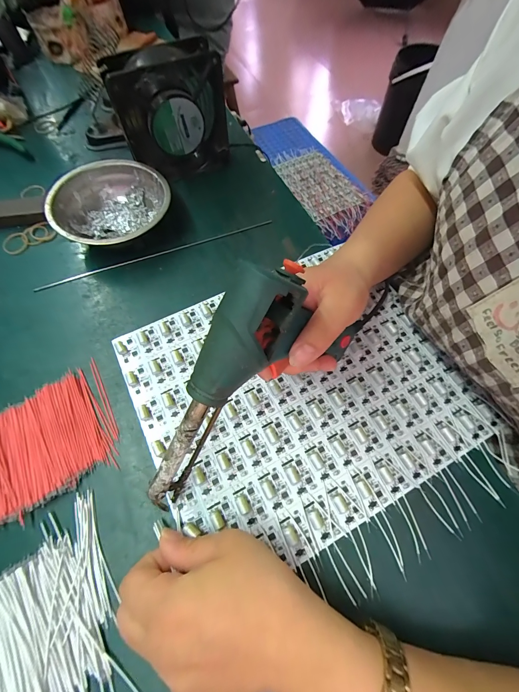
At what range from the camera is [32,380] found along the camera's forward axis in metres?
0.273

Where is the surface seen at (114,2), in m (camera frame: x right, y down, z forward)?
(-0.262, -0.619, 0.530)

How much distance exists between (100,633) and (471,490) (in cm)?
28.8

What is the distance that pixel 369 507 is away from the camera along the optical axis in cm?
22.9

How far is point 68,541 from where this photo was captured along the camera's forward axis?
217 millimetres

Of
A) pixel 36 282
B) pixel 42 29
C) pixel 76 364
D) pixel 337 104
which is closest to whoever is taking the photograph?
pixel 76 364

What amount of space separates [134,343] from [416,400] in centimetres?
26.9

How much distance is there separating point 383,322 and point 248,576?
0.245 m

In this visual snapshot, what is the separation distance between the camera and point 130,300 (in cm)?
31.3

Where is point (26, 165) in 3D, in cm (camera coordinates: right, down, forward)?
(-32.9, -25.5, 41.4)

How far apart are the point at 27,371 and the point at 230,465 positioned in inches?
8.35

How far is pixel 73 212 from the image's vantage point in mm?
343

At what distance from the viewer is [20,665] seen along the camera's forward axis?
18.0 centimetres

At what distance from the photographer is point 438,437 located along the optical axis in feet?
0.827

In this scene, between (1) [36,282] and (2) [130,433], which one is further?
(1) [36,282]

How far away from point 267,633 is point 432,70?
179.5cm

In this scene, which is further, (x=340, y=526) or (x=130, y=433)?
(x=130, y=433)

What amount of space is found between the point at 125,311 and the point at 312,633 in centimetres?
29.4

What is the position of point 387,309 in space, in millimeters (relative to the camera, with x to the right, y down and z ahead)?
(135, -38, 309)

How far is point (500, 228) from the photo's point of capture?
0.592ft

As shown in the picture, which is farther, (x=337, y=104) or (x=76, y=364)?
(x=337, y=104)

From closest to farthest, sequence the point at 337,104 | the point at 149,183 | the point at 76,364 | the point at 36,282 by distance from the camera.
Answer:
the point at 76,364 < the point at 36,282 < the point at 149,183 < the point at 337,104

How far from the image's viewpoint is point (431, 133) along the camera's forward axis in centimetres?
25.8
